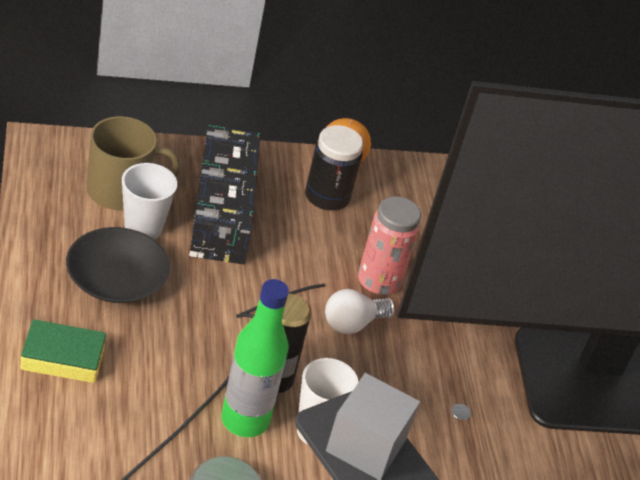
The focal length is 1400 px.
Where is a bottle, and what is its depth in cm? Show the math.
Position in the image: (257, 365)
Edge pixels: (234, 352), (284, 363)
Size in pixels = √((284 − 234)² + (363 − 352)²) = 51 px
Actual size ≈ 5.9 cm
Depth = focal length × actual size ÷ size in pixels = 1400 × 5.9 ÷ 51 = 162.0 cm
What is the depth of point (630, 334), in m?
1.780
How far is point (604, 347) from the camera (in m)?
1.810
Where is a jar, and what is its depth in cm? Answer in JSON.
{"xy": [389, 245], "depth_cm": 182.3}
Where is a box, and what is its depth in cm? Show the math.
Position in the image: (226, 195)
Edge pixels: (198, 190), (254, 198)
Size in pixels = √((254 − 198)² + (198 − 190)²) = 57 px
Actual size ≈ 7.7 cm
Depth = focal length × actual size ÷ size in pixels = 1400 × 7.7 ÷ 57 = 189.1 cm
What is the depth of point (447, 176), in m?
1.567
